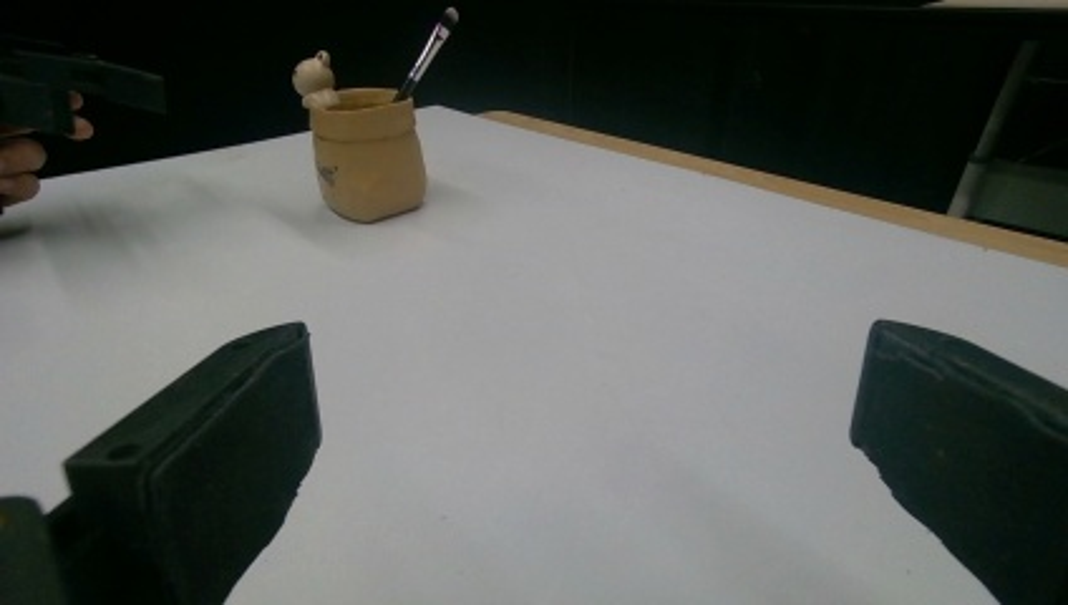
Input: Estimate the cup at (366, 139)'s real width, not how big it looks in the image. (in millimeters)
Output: Approx. 72 mm.
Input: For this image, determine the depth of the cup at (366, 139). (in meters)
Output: Approx. 0.356 m.
